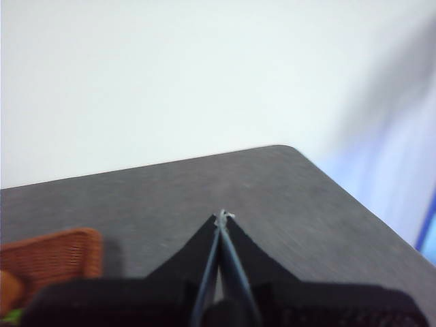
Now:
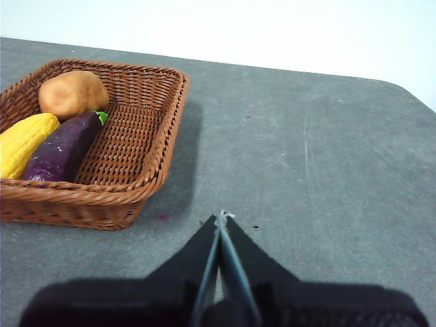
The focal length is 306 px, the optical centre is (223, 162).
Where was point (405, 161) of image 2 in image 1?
[310, 246]
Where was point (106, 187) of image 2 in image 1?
out of view
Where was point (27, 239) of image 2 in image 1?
out of view
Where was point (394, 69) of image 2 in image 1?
[283, 136]
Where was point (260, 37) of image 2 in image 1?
[162, 139]
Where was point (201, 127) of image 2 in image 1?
[127, 271]
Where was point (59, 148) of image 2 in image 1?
out of view
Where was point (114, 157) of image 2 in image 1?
out of view
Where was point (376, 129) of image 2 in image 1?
[281, 213]
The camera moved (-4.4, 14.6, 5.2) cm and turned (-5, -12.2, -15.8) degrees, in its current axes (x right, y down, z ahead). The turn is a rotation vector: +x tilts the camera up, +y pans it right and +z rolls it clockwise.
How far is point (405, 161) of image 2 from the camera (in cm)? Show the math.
Match in image 1: (310, 246)
Lens distortion: small
With the camera's turn undone = (310, 246) rotated by (5, 12.2, 15.8) degrees = (357, 254)
Parallax in y = 254 - 161 = 93 px
Pixels from centre = 254 - 162 = 92 px
Depth = (focal length * move down - pixels from centre * move ahead) / parallax = (306 * 14.6 - 92 * 5.2) / 93 = (4467.6 - 478.4) / 93 = 3989.2 / 93 = 42.9 cm
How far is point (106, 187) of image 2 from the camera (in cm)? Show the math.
Match in image 1: out of view, so can't triangulate
Depth by eye ~ 22.2 cm
